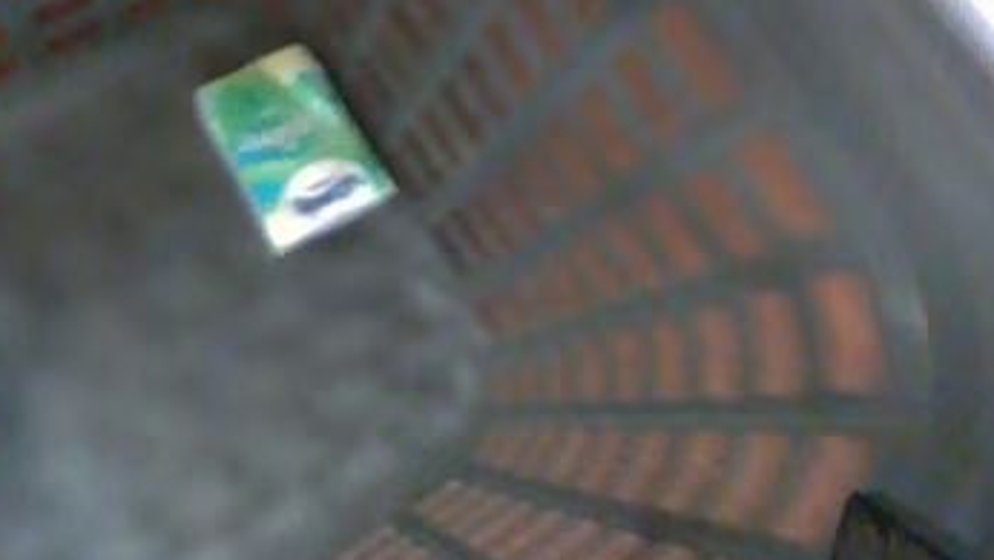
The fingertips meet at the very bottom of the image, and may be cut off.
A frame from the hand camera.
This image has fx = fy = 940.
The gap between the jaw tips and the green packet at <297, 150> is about 30 cm.
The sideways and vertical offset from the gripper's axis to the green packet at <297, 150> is 3 cm to the left and 7 cm down.
